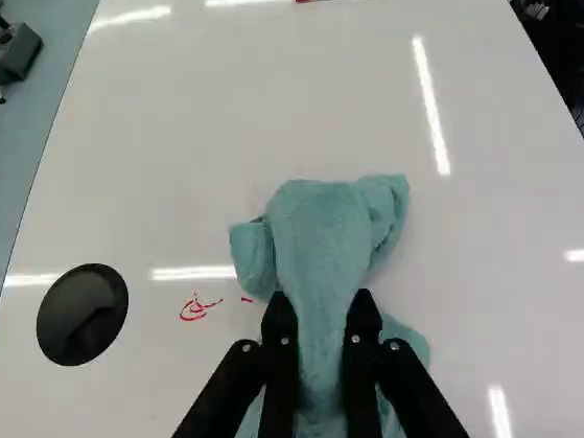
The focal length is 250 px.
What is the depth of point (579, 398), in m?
0.180
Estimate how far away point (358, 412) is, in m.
0.095
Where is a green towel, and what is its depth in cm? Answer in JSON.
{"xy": [329, 235], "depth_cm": 12.8}
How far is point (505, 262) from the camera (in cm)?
21.6
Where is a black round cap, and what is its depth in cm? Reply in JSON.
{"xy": [82, 314], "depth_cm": 22.0}
